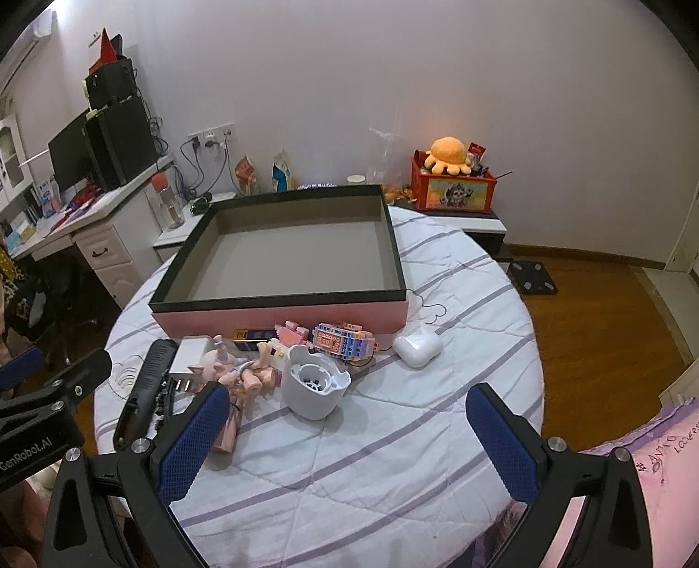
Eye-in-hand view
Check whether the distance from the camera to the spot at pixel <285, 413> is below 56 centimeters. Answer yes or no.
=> Yes.
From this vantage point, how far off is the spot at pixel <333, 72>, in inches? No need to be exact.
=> About 36 inches.
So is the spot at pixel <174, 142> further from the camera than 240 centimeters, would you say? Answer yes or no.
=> No.
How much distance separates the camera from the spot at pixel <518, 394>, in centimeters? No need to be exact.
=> About 22 centimeters.
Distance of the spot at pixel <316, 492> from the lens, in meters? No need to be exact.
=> About 0.17 meters.
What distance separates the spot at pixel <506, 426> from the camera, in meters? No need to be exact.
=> About 0.07 meters.
